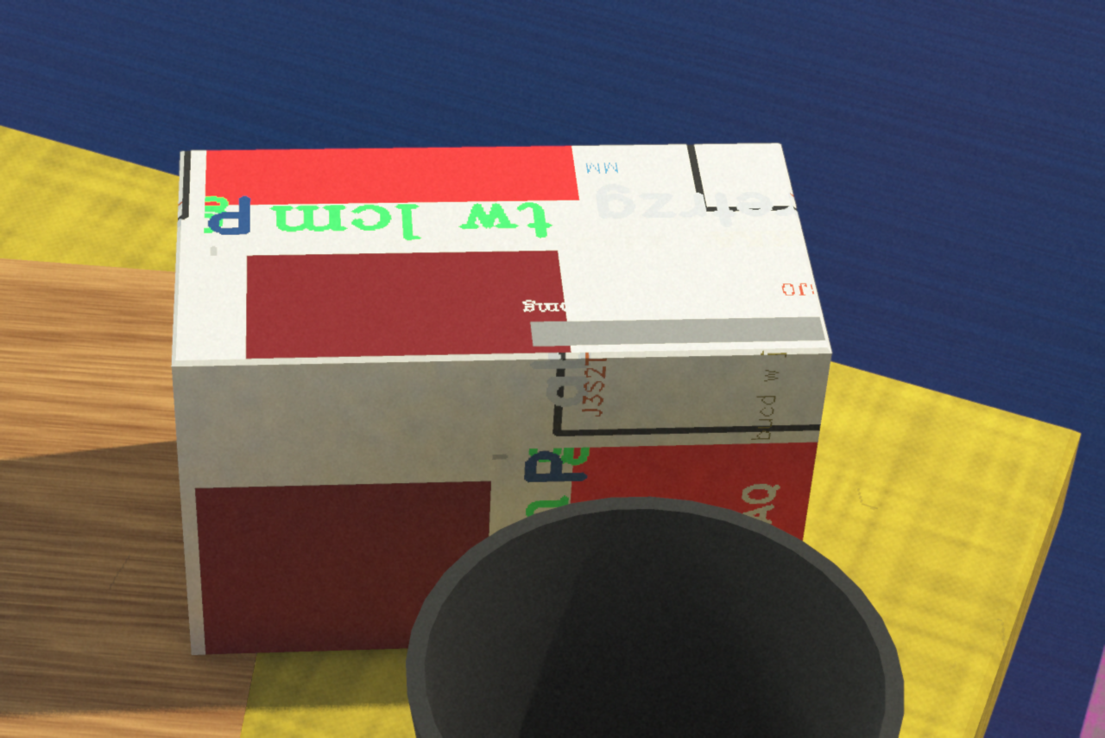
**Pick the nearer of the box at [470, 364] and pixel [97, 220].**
The box at [470, 364].

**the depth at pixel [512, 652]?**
About 450 millimeters.

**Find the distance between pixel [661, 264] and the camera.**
It's roughly 502 millimeters from the lens.

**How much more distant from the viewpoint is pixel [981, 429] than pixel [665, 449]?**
Depth difference is 91 millimeters.

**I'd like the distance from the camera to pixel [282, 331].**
Close to 482 millimeters.

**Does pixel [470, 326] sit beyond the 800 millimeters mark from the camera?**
no

